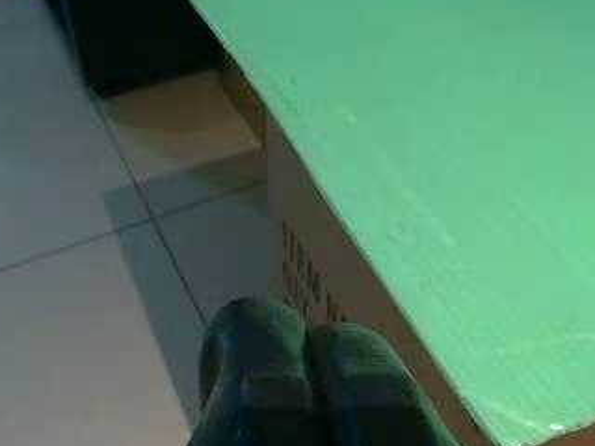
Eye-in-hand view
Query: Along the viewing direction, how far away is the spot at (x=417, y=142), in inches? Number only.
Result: 11.2
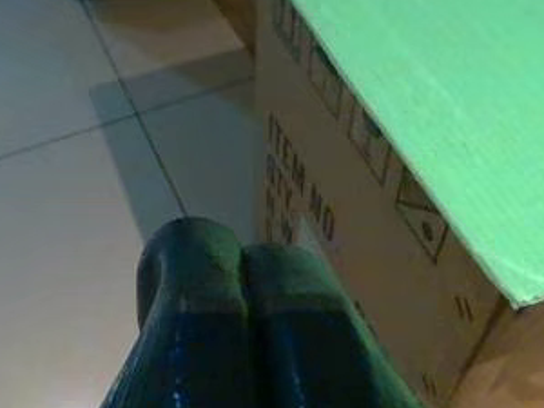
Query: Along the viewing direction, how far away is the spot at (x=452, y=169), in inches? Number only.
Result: 9.3
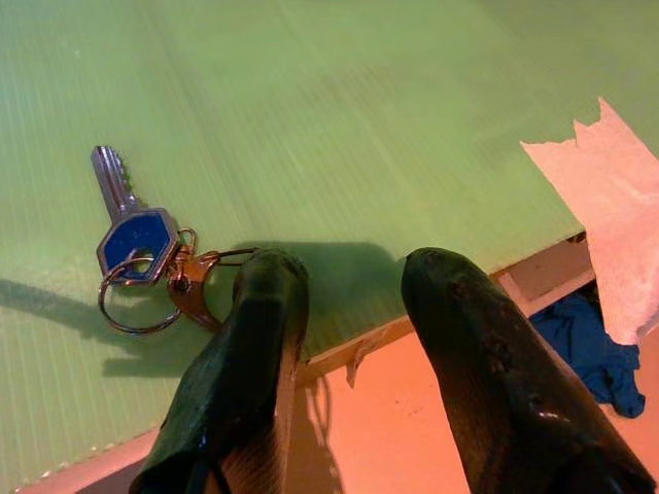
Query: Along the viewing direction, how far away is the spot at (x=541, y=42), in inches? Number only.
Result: 7.0
